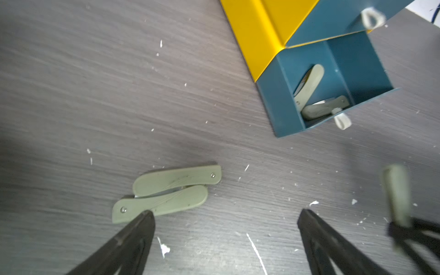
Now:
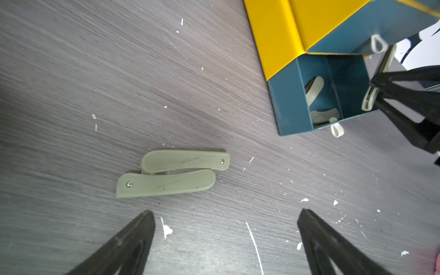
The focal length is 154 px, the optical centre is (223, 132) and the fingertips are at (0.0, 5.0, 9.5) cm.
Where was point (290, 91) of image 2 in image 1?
[276, 90]
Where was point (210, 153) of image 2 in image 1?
[200, 168]
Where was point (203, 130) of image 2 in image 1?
[192, 146]
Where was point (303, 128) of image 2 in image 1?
[295, 128]
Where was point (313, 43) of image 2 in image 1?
[289, 37]
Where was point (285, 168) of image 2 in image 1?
[286, 171]
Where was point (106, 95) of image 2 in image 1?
[97, 130]
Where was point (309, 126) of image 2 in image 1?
[300, 126]
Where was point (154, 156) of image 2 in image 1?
[144, 179]
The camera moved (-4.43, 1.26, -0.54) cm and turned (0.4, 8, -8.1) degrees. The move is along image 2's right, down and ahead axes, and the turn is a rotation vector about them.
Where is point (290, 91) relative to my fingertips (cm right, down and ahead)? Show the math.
In image 1: (276, 90)
Lens distortion: small
Corrected for the turn = (276, 90) rotated by (-0.4, -8, 8.1) degrees = (258, 99)
Shift in x = 258 - 290 = -32 px
Pixels from centre = 258 - 223 = 35 px
Depth = (focal length * move right - pixels from centre * move ahead) / shift = (154 * (-4.43) - 35 * (-0.54)) / (-32) = (-682.22 - (-18.9)) / (-32) = -663.32 / (-32) = 20.7 cm
Right of the camera ≈ 8.9 cm
Down from the camera ≈ -5.2 cm
Offset = (right, down, depth) - fingertips = (8.9, -5.2, 20.7) - (0.0, 5.0, 9.5) = (8.9, -10.2, 11.2) cm
If I closed now, would that point be between the fingertips? no
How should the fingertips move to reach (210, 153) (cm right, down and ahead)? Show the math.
In image 1: (200, 168)
Lens distortion: small
Corrected for the turn = (200, 168) rotated by (-0.4, -8, 8.1) degrees = (172, 165)
Shift in x = 172 - 210 = -38 px
Pixels from centre = 172 - 223 = -51 px
Depth = (focal length * move right - pixels from centre * move ahead) / shift = (154 * (-4.43) - (-51) * (-0.54)) / (-38) = (-682.22 - 27.54) / (-38) = -709.76 / (-38) = 18.7 cm
Right of the camera ≈ -1.6 cm
Down from the camera ≈ 2.4 cm
Offset = (right, down, depth) - fingertips = (-1.6, 2.4, 18.7) - (0.0, 5.0, 9.5) = (-1.6, -2.6, 9.2) cm
If I closed now, would that point be between the fingertips? no
